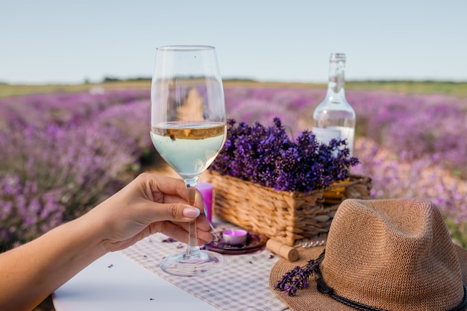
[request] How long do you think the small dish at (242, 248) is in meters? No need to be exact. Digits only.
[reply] 0.09
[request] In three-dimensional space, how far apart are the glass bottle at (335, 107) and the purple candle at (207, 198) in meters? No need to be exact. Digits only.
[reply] 0.24
